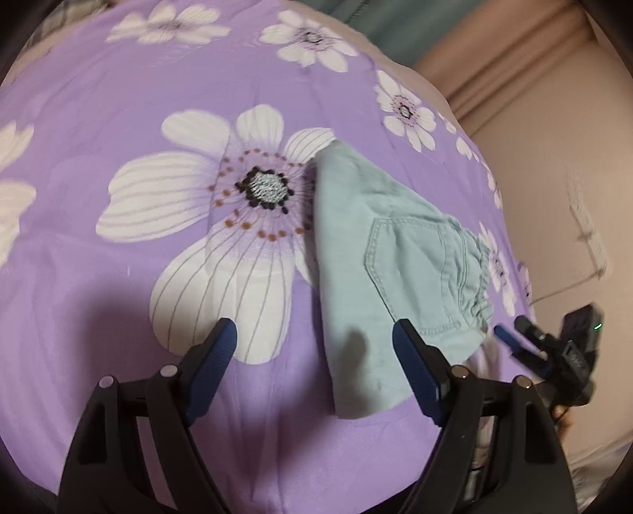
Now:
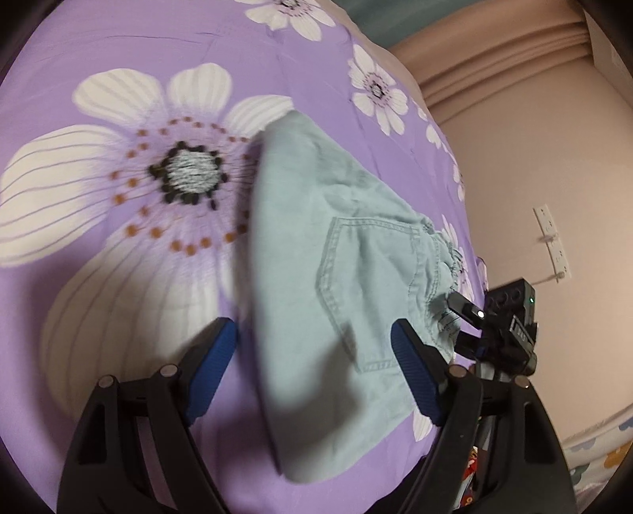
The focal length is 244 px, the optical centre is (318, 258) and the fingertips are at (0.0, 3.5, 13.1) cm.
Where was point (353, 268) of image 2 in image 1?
[391, 254]
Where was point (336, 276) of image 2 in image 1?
[378, 258]
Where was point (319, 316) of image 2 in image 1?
[367, 283]
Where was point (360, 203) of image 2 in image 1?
[394, 207]
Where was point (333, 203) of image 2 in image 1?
[373, 207]
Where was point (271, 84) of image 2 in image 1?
[313, 117]
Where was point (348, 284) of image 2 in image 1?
[388, 265]
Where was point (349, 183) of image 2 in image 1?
[385, 192]
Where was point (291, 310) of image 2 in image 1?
[346, 277]
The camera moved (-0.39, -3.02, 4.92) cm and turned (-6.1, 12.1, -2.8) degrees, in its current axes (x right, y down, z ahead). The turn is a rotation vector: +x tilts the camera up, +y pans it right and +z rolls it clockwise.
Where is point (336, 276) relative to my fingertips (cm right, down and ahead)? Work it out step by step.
In image 1: (378, 258)
Lens distortion: small
Corrected for the turn = (378, 258) rotated by (6.1, -12.1, 2.8) degrees = (326, 234)
Parallax in y = 234 − 276 = -42 px
Pixels from centre = 234 − 258 = -24 px
Depth = (focal length × move down − pixels from centre × move ahead) ÷ parallax = (244 × (-3.02) − (-24) × 4.92) ÷ (-42) = (-736.88 − (-118.08)) ÷ (-42) = -618.8 ÷ (-42) = 14.7 cm
Right of the camera = (x − centre x) × depth ÷ focal length = (336 − 318) × 14.7 ÷ 244 = 1.1 cm
Down from the camera = (y − centre y) × depth ÷ focal length = (276 − 258) × 14.7 ÷ 244 = 1.1 cm
Offset = (right, down, depth) − fingertips = (1.1, 1.1, 14.7) − (0.0, 3.5, 13.1) = (1.1, -2.4, 1.6) cm
Between the fingers? no
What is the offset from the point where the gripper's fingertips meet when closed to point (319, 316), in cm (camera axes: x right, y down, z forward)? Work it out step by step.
In image 1: (367, 283)
Lens distortion: small
Corrected for the turn = (367, 283) rotated by (6.1, -12.1, 2.8) degrees = (314, 258)
Parallax in y = 258 − 316 = -58 px
Pixels from centre = 258 − 258 = 0 px
Depth = (focal length × move down − pixels from centre × move ahead) ÷ parallax = (244 × (-3.02) − 0 × 4.92) ÷ (-58) = (-736.88 − 0) ÷ (-58) = -736.88 ÷ (-58) = 12.7 cm
Right of the camera = (x − centre x) × depth ÷ focal length = (319 − 318) × 12.7 ÷ 244 = 0.1 cm
Down from the camera = (y − centre y) × depth ÷ focal length = (316 − 258) × 12.7 ÷ 244 = 3.0 cm
Offset = (right, down, depth) − fingertips = (0.1, 3.0, 12.7) − (0.0, 3.5, 13.1) = (0.1, -0.5, -0.4) cm
Between the fingers? yes
